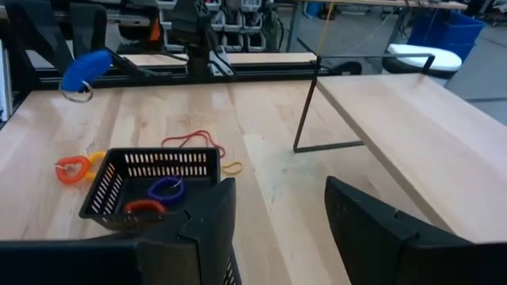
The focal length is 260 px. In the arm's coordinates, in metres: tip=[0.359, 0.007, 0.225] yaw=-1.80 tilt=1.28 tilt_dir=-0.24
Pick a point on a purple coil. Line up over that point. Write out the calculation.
Purple coil: at (171, 181)
Going straight down, the gripper lands: below the picture
Error right in the picture: about -0.126 m
Error up in the picture: about 0.191 m
Picture right, in the arm's axes = (cos(yaw), sin(yaw)) = (cos(-1.80), sin(-1.80)) = (-0.227, -0.974)
Picture up, in the arm's axes = (-sin(yaw), cos(yaw)) = (0.974, -0.227)
Move = error right * picture right + error up * picture up = -0.126 * (-0.227, -0.974) + 0.191 * (0.974, -0.227) = (0.215, 0.079) m
Target = tip + move = (0.359, 0.007) + (0.215, 0.079) = (0.574, 0.086) m
Distance to move = sqrt(0.215^2 + 0.079^2) = 0.229 m
Lined up before moving (within 0.02 m)? 0.229 >= 0.02, so no
